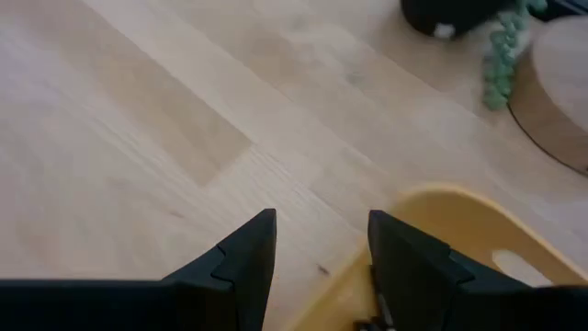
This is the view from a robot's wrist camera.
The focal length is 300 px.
measured fingertip distance to the yellow plastic tray at (x=469, y=232): 3 inches
